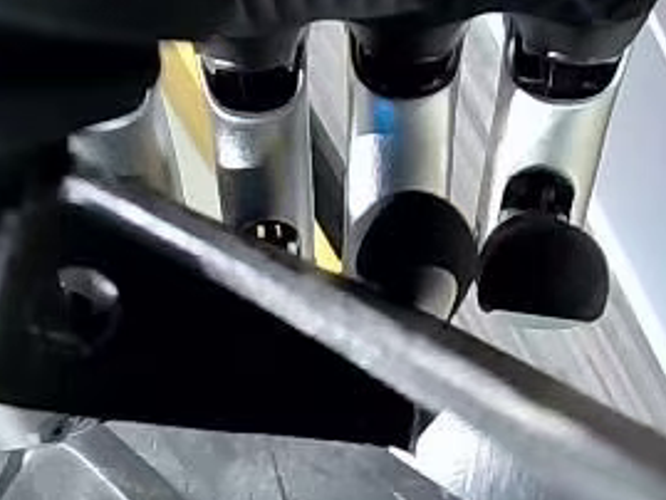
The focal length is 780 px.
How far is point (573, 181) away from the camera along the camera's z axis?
13.2 cm

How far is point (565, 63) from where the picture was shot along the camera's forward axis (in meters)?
0.114

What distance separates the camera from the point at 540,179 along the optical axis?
5.17 inches

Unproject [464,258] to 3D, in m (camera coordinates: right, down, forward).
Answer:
(0.023, 0.002, 0.136)

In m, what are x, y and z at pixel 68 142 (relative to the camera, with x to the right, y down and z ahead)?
(-0.028, -0.011, 0.088)

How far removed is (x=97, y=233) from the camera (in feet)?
0.284

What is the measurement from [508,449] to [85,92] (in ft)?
0.156

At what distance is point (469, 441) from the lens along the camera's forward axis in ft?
0.235

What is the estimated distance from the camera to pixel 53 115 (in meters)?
0.067

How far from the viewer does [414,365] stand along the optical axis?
0.076m

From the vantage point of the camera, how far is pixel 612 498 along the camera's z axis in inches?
2.45

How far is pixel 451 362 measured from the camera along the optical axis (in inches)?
2.93

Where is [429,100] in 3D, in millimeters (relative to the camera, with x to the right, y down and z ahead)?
(16, -25, 136)
